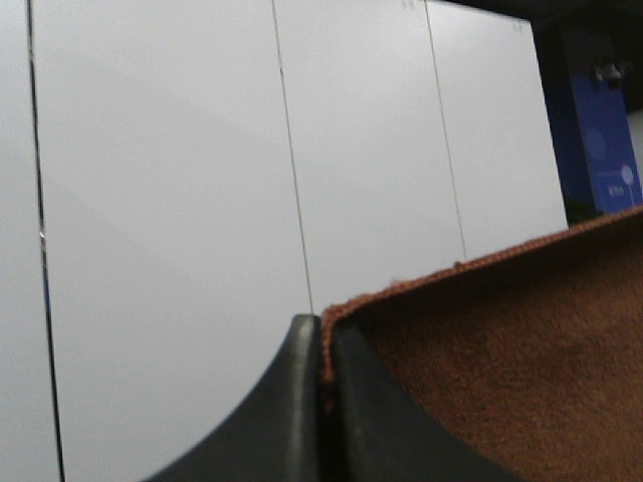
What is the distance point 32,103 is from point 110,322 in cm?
27.7

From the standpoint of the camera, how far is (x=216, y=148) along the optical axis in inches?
28.02

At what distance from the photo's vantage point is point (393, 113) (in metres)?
0.910

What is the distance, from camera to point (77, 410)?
1.897 ft

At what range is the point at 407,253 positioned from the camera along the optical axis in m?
0.884

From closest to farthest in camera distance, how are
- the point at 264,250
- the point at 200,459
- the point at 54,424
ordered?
the point at 200,459 < the point at 54,424 < the point at 264,250

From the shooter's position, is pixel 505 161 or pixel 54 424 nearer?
pixel 54 424

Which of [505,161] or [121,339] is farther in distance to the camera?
[505,161]

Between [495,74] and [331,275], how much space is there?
60.0 cm

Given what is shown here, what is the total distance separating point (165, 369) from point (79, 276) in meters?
0.157

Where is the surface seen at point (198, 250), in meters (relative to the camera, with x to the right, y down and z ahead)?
(-0.166, 0.043, 0.679)

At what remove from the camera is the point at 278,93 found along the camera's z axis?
2.565 feet

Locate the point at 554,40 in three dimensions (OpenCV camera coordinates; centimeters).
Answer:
(178.7, -136.1, 381.5)

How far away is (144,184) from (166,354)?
0.222 meters

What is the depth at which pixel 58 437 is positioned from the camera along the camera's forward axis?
1.866ft

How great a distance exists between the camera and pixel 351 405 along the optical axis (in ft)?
0.256

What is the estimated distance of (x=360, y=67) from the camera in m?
0.879
